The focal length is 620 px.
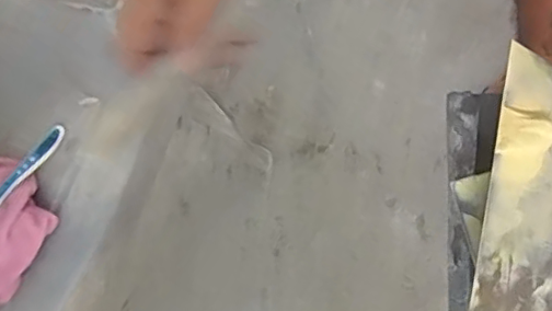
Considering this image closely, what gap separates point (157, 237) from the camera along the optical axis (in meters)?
1.080

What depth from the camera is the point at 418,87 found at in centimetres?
111.5

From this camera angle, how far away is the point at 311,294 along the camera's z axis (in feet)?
3.303

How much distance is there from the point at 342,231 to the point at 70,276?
20.17 inches

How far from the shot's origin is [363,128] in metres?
1.100

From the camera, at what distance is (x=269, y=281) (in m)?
1.022

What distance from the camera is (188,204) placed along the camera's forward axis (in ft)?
3.591

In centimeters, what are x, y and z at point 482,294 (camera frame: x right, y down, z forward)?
(10.2, 6.8, 29.3)

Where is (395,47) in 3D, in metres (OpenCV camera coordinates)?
(0.230, -0.204, 1.153)

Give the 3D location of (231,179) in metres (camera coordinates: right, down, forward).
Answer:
(-0.069, 0.041, 1.104)

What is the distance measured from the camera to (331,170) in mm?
1080

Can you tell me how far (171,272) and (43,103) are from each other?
0.463 m

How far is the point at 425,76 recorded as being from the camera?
3.684 ft

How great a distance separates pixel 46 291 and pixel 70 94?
0.194 meters

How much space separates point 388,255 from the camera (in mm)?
1014
